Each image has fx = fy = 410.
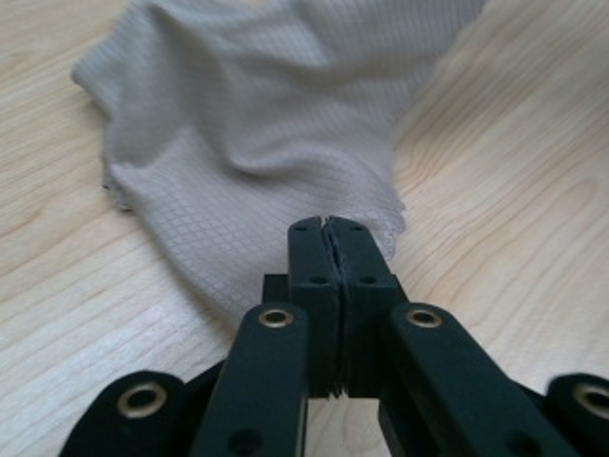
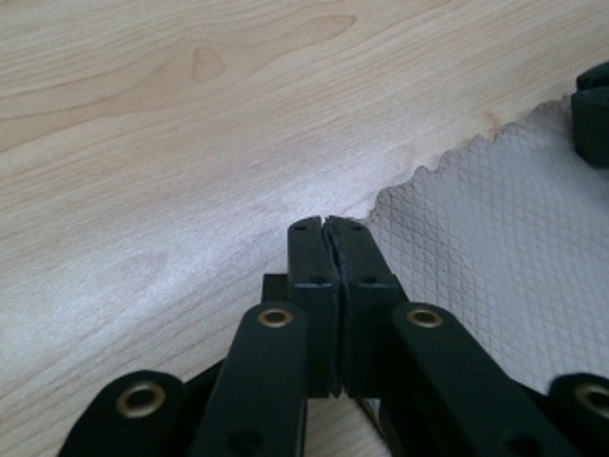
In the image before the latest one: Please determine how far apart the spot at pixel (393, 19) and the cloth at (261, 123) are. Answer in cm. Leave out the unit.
5.7
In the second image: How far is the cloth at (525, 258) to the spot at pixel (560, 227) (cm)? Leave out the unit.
1.3
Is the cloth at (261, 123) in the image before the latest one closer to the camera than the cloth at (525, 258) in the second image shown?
no
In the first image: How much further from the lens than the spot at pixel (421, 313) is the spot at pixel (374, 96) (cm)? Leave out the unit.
8.6
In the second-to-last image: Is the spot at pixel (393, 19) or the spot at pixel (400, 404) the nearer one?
spot at pixel (400, 404)
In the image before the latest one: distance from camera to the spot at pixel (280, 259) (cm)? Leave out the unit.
12.4
